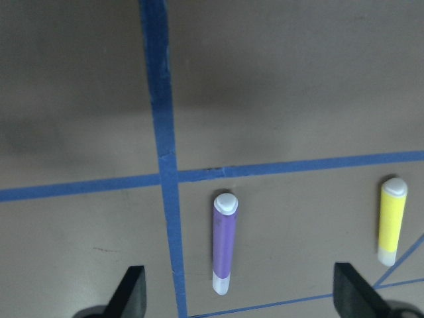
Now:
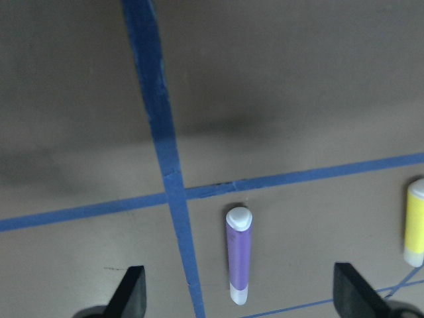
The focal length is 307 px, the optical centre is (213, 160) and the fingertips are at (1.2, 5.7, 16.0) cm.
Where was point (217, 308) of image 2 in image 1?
[199, 299]
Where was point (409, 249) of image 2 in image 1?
[382, 248]
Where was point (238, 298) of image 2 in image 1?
[219, 287]
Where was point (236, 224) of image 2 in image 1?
[223, 209]
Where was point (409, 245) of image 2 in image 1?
[383, 244]
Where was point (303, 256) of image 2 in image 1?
[283, 249]
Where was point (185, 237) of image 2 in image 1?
[174, 221]
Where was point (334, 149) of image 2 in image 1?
[316, 142]
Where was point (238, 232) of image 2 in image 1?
[225, 216]
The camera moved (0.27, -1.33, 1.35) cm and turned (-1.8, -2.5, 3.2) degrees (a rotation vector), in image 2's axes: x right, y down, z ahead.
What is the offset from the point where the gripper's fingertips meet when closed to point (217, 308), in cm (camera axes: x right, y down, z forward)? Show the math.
Match in image 1: (199, 299)
Lens distortion: small
Corrected for the turn = (199, 299) rotated by (1.8, 2.5, -3.2) degrees = (220, 288)
Shift in y = 288 - 308 = -20 px
Pixels from centre = 288 - 160 = 128 px
Depth = (focal length × move down - pixels from centre × move ahead) / shift = (307 × (-1.33) - 128 × 1.35) / (-20) = (-408.31 - 172.8) / (-20) = -581.11 / (-20) = 29.1 cm
Right of the camera = (x - centre x) × depth / focal length = (217 - 213) × 29.1 / 307 = 0.4 cm
Down from the camera = (y - centre y) × depth / focal length = (308 - 160) × 29.1 / 307 = 14.0 cm
Offset = (right, down, depth) - fingertips = (0.4, 14.0, 29.1) - (1.2, 5.7, 16.0) = (-0.8, 8.3, 13.1) cm
Between the fingers? no
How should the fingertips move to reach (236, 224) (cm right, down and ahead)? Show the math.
Match in image 1: (223, 209)
Lens distortion: small
Corrected for the turn = (223, 209) rotated by (1.8, 2.5, -3.2) degrees = (239, 198)
Shift in y = 198 - 224 = -26 px
Pixels from centre = 198 - 160 = 38 px
Depth = (focal length × move down - pixels from centre × move ahead) / shift = (307 × (-1.33) - 38 × 1.35) / (-26) = (-408.31 - 51.3) / (-26) = -459.61 / (-26) = 17.7 cm
Right of the camera = (x - centre x) × depth / focal length = (236 - 213) × 17.7 / 307 = 1.3 cm
Down from the camera = (y - centre y) × depth / focal length = (224 - 160) × 17.7 / 307 = 3.7 cm
Offset = (right, down, depth) - fingertips = (1.3, 3.7, 17.7) - (1.2, 5.7, 16.0) = (0.1, -2.0, 1.7) cm
Between the fingers? no
